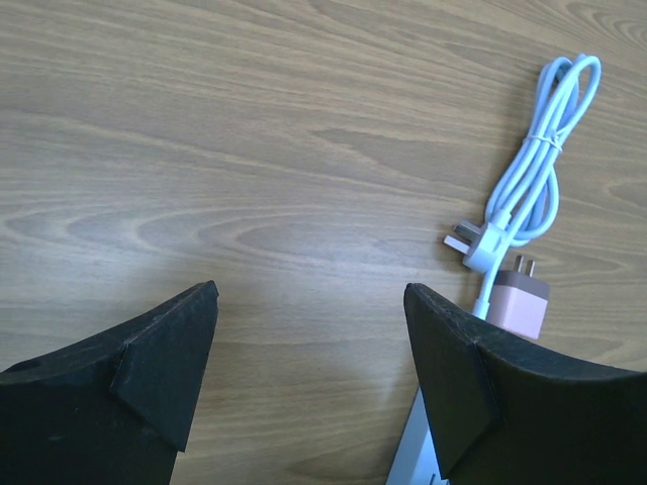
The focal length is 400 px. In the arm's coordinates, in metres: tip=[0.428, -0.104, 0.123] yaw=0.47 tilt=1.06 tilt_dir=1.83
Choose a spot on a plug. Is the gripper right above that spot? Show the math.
Plug: pixel (520, 297)
Where the gripper would land: (257, 295)
Offset right in the image ≈ 0.190 m
Offset up in the image ≈ -0.002 m
Image right, in the arm's axes = (cos(yaw), sin(yaw)) = (cos(0.47), sin(0.47)) = (0.892, 0.453)
Image up, in the arm's axes = (-sin(yaw), cos(yaw)) = (-0.453, 0.892)
Move = offset right × image right + offset up × image up = 0.190 × (0.892, 0.453) + (-0.002) × (-0.453, 0.892) = (0.170, 0.084) m
Goal = tip + move = (0.428, -0.104) + (0.170, 0.084) = (0.598, -0.020) m
Length of the move = √(0.170² + 0.084²) = 0.190 m
Lined up (within 0.02 m)? 0.190 ≥ 0.02, so no
